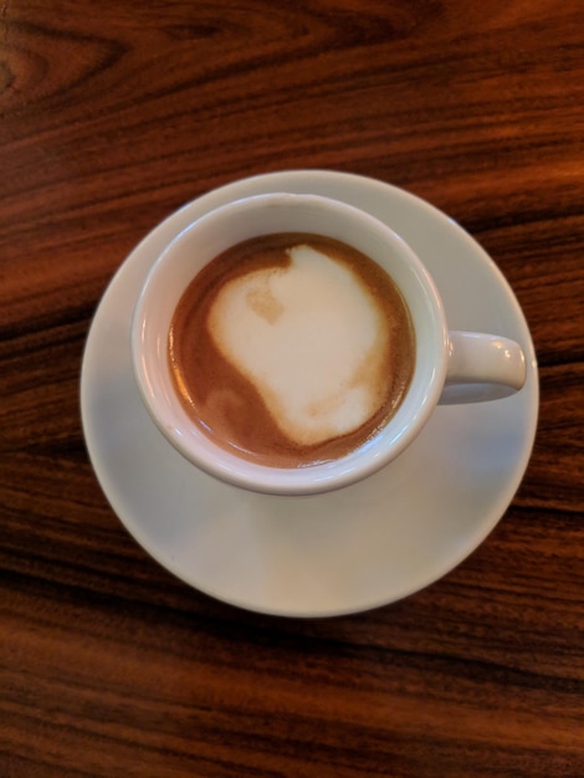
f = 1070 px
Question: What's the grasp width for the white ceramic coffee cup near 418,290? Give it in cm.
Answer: 7.2 centimetres

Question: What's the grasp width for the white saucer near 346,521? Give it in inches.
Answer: 4.5 inches

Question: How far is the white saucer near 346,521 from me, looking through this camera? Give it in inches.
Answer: 10.9 inches

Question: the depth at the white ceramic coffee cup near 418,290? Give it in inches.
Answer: 10.4 inches

